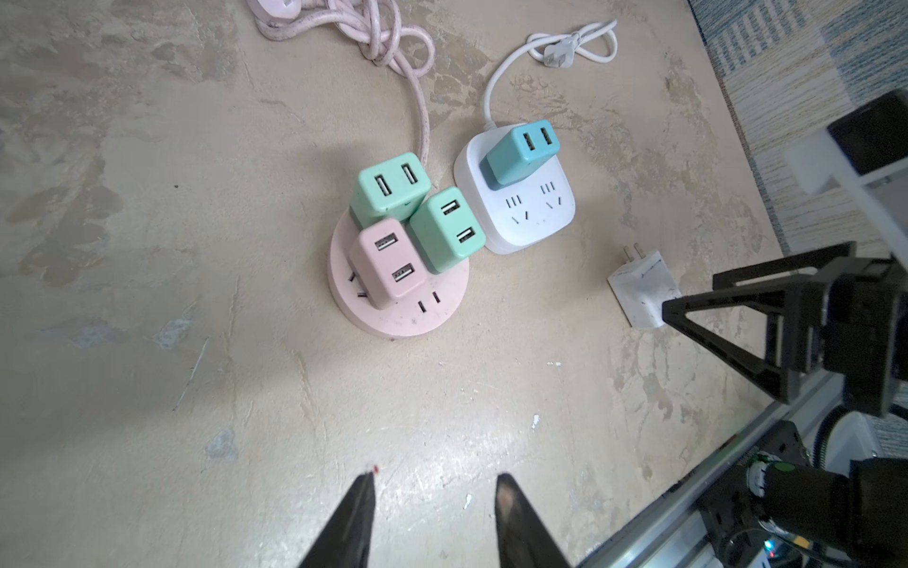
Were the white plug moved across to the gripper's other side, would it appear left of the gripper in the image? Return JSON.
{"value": "yes"}

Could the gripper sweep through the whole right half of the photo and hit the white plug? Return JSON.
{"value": "yes"}

